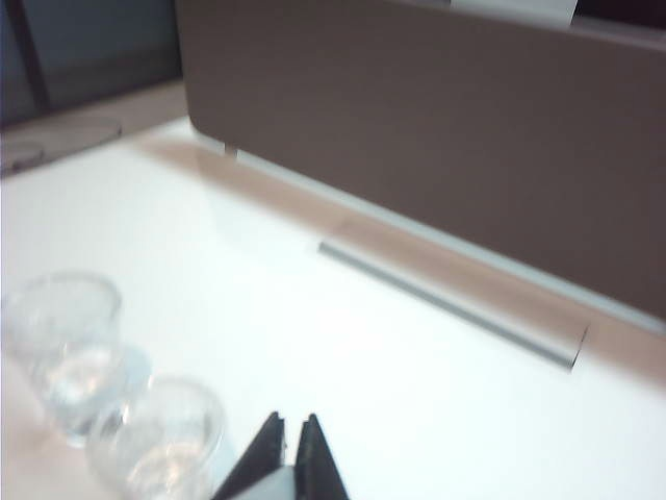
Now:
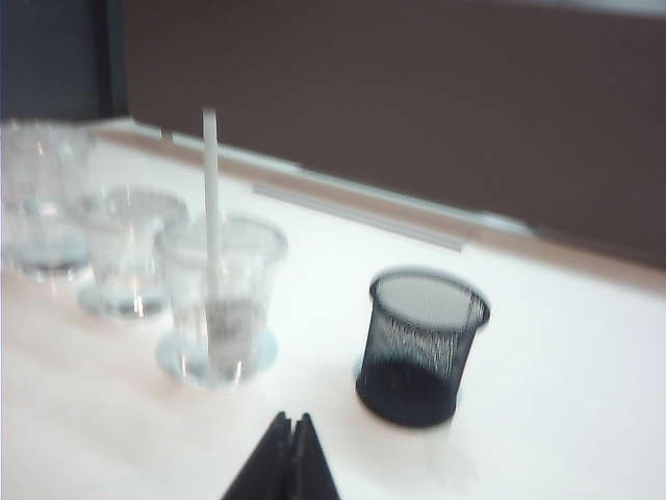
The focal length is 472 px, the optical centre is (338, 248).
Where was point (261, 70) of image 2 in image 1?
[335, 100]
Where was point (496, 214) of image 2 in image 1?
[623, 304]
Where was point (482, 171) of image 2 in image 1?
[610, 254]
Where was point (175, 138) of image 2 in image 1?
[240, 154]
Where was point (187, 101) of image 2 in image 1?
[253, 122]
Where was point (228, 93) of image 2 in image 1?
[297, 120]
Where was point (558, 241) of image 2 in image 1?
out of view
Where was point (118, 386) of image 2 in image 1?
out of view
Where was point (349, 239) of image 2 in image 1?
[430, 352]
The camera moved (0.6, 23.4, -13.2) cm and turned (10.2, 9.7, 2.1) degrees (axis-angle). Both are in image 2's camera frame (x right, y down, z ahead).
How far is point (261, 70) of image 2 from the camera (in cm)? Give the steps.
In image 1: (335, 100)
Lens distortion: small
Without the rotation = (335, 100) rotated by (-10.2, -9.7, -2.1) degrees = (252, 188)
Shift in y = 188 - 70 = 118 px
Pixels from centre = 188 - 248 = -60 px
Depth = (focal length · move down - pixels from centre · move ahead) / shift = (472 · 23.4 - (-60) · (-13.2)) / 118 = (11044.8 - 792) / 118 = 10252.8 / 118 = 86.9 cm
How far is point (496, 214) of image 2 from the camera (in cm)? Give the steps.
In image 1: (623, 304)
Lens distortion: small
Without the rotation = (623, 304) rotated by (-10.2, -9.7, -2.1) degrees = (534, 375)
Shift in y = 375 - 214 = 161 px
Pixels from centre = 375 - 248 = 127 px
Depth = (focal length · move down - pixels from centre · move ahead) / shift = (472 · 23.4 - 127 · (-13.2)) / 161 = (11044.8 - (-1676.4)) / 161 = 12721.2 / 161 = 79.0 cm
